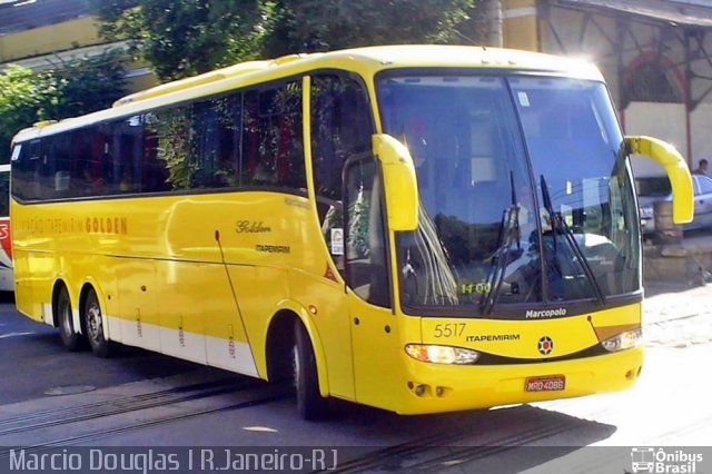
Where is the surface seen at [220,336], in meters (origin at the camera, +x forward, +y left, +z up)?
(10.95, 1.39, -1.02)

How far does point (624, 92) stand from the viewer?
2767cm

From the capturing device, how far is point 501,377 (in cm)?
806

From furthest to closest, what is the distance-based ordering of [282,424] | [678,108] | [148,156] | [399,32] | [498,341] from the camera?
1. [678,108]
2. [399,32]
3. [148,156]
4. [282,424]
5. [498,341]

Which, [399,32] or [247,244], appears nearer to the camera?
[247,244]

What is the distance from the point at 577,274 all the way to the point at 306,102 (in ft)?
9.06

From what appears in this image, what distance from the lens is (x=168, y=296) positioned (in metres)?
12.0

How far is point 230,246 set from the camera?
10.5 m

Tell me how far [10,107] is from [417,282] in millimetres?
19997

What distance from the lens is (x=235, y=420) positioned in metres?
9.91

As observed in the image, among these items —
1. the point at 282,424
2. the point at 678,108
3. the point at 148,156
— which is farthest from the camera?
the point at 678,108

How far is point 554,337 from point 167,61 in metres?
13.3

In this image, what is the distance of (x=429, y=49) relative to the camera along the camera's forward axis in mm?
8820

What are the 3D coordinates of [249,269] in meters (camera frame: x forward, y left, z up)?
(10.22, 1.02, -0.32)

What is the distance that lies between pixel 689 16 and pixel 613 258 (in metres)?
20.4

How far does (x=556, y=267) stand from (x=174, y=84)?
6.23m

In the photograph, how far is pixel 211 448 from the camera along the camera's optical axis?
28.7ft

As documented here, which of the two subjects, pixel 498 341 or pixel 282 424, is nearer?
pixel 498 341

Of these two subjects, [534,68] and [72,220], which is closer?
[534,68]

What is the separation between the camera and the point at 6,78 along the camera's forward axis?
87.6ft

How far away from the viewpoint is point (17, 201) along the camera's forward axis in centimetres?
1689

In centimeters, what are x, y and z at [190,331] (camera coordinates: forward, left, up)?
(1154, 179, -102)

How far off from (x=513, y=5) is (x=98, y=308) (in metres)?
13.2
